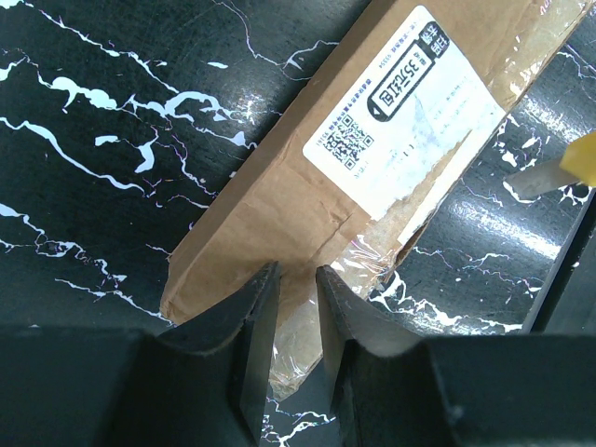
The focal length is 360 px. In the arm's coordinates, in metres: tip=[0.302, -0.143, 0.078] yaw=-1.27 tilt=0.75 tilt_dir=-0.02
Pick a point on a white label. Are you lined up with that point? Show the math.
White label: at (400, 112)
Going straight down, the gripper lands at: (294, 273)
Error right in the picture ≈ 0.043 m
Error up in the picture ≈ 0.065 m
Picture right, in the arm's axes = (cos(yaw), sin(yaw)) = (cos(-1.27), sin(-1.27)) = (0.296, -0.955)
Picture up, in the arm's axes = (-sin(yaw), cos(yaw)) = (0.955, 0.296)
Move = error right * picture right + error up * picture up = 0.043 * (0.296, -0.955) + 0.065 * (0.955, 0.296) = (0.075, -0.022) m
New position = tip + move = (0.302, -0.143) + (0.075, -0.022) = (0.377, -0.165) m
Distance to move = sqrt(0.075^2 + (-0.022)^2) = 0.078 m
Lined up (within 0.02 m)? 0.078 >= 0.02, so no
